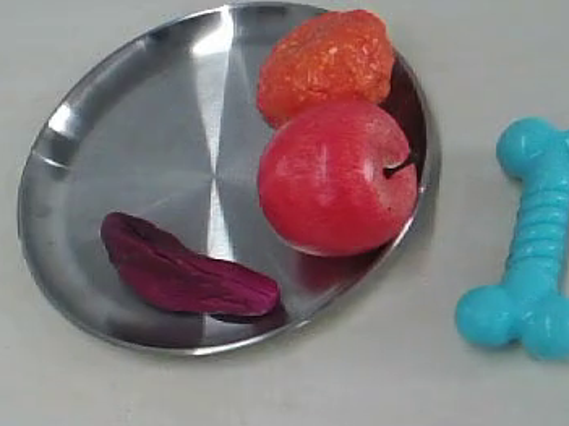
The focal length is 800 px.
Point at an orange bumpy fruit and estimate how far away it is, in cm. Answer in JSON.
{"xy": [326, 62], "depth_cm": 43.3}
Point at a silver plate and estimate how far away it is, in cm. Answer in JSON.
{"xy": [141, 136], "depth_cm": 53.4}
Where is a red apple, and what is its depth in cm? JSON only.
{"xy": [336, 180], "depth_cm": 38.8}
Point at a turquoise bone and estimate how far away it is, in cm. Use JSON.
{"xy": [540, 240], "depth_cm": 39.6}
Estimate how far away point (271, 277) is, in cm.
45.6
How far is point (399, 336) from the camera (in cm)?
42.0
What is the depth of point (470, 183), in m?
0.447
